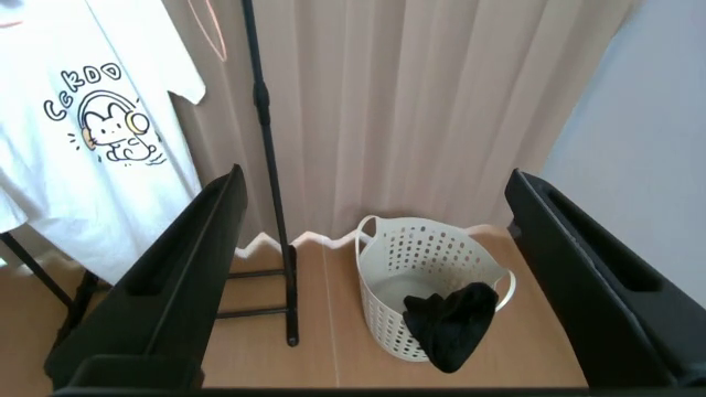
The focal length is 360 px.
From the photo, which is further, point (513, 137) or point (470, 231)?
point (470, 231)

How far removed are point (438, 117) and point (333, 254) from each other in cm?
69.7

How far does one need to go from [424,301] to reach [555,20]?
965 mm

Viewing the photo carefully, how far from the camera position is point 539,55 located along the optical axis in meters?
1.03

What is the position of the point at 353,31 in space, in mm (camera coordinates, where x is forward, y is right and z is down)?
(916, 4, -422)

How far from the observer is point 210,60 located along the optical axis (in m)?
0.95

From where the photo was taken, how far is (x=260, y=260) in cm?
146.2

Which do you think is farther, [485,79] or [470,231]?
[470,231]

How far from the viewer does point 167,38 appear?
2.590 ft

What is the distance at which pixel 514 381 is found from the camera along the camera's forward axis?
116.8cm

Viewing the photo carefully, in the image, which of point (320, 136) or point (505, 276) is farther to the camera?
point (320, 136)

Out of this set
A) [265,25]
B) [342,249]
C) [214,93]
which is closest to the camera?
[265,25]

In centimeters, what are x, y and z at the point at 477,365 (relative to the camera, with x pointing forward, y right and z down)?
(119.5, 41.6, 56.0)

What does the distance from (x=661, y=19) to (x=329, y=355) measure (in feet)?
4.34

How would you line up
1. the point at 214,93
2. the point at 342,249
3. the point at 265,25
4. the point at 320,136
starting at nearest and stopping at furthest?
the point at 265,25
the point at 214,93
the point at 320,136
the point at 342,249

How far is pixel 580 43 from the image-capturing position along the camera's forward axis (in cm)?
102.0

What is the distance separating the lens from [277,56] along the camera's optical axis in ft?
3.15

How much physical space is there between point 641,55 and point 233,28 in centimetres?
105.7

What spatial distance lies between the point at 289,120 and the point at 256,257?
62.7 centimetres

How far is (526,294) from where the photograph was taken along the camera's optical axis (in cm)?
139.5

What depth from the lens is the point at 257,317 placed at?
4.217 ft

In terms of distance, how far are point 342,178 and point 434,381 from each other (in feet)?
2.40

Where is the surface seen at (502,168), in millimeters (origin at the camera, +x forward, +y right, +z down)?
(1358, 566, -111)
